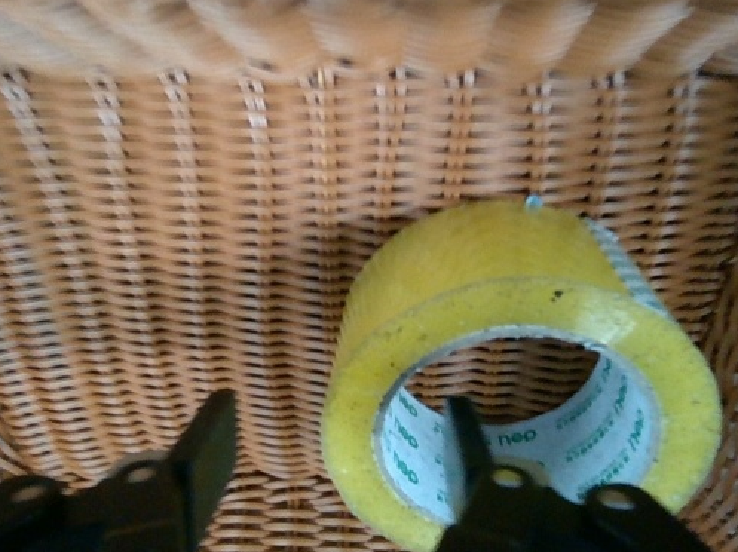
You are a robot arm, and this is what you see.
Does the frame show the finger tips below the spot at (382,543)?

no

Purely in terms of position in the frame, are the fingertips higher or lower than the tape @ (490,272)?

lower

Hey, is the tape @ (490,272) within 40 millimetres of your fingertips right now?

no

